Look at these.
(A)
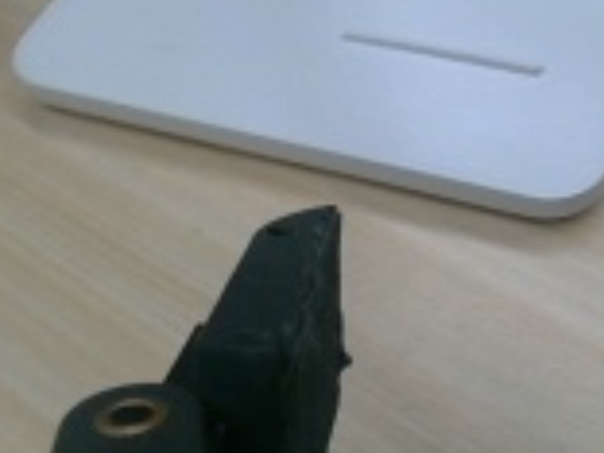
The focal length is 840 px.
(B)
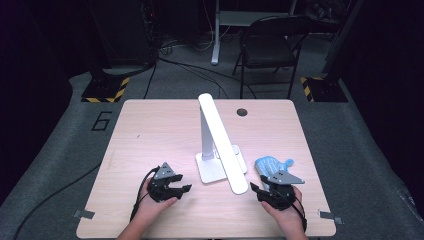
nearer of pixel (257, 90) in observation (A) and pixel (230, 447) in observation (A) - pixel (230, 447) in observation (A)
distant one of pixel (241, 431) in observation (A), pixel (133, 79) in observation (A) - pixel (133, 79) in observation (A)
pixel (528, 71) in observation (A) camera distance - 8.5 inches
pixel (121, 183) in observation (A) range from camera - 9.1 inches
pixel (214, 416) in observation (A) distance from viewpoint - 2.9 inches
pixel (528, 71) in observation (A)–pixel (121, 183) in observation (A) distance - 4.4 inches
